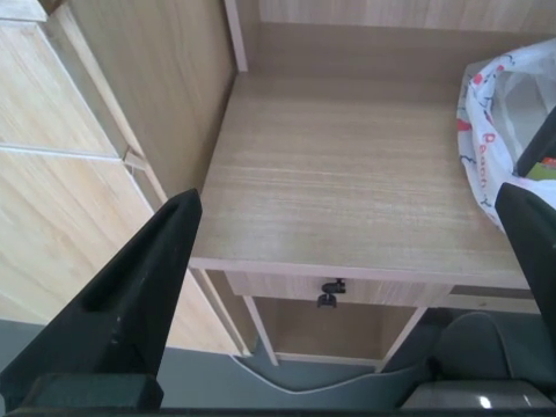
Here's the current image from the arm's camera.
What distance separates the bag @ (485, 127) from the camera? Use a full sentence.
The bag @ (485, 127) is at a depth of 41.1 centimetres.

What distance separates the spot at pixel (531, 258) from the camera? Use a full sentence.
The spot at pixel (531, 258) is at a depth of 10.5 centimetres.

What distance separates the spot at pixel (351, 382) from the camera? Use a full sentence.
The spot at pixel (351, 382) is at a depth of 98.0 centimetres.

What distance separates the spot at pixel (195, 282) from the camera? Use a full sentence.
The spot at pixel (195, 282) is at a depth of 58.3 centimetres.

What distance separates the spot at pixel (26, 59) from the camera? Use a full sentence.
The spot at pixel (26, 59) is at a depth of 28.6 centimetres.

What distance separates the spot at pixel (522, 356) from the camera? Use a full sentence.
The spot at pixel (522, 356) is at a depth of 97.3 centimetres.

